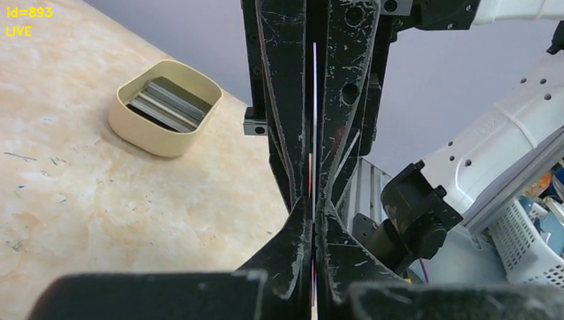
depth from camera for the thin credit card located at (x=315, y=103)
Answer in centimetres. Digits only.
17.5
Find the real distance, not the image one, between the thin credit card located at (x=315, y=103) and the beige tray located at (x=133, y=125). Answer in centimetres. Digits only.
32.4
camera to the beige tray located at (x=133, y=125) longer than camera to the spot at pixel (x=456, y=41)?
Nope.
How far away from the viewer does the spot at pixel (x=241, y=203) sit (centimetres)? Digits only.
48.3
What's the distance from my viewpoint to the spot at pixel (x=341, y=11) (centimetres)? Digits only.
15.9
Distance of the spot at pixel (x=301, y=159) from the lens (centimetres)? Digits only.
17.3
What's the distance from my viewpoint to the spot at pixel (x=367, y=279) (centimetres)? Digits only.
7.3
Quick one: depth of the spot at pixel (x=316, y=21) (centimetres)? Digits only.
17.0
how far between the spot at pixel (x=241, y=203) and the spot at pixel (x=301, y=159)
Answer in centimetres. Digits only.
32.0
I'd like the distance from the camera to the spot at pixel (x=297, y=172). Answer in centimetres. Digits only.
17.4
